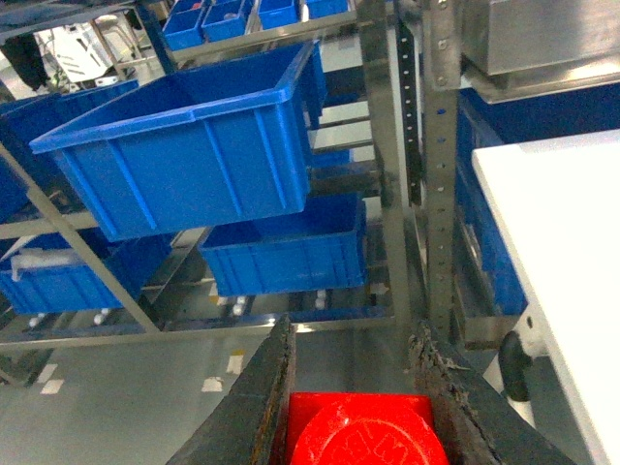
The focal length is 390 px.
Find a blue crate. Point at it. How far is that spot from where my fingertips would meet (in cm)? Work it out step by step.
Where the fingertips would meet: pixel (352, 327), depth ≈ 10.1 cm
Blue crate: pixel (311, 249), depth ≈ 98.2 cm
Ahead = object depth - fingertip depth = 98.2 - 10.1 = 88.1 cm
Right of the fingertips ≈ -2.6 cm
Down from the fingertips ≈ 0.1 cm
Straight-line distance = √(ahead² + right² + down²) = √(88.1² + (-2.6)² + 0.1²) = 88.1 cm
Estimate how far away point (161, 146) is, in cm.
49.9
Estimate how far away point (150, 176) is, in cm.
52.7
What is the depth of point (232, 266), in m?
1.04
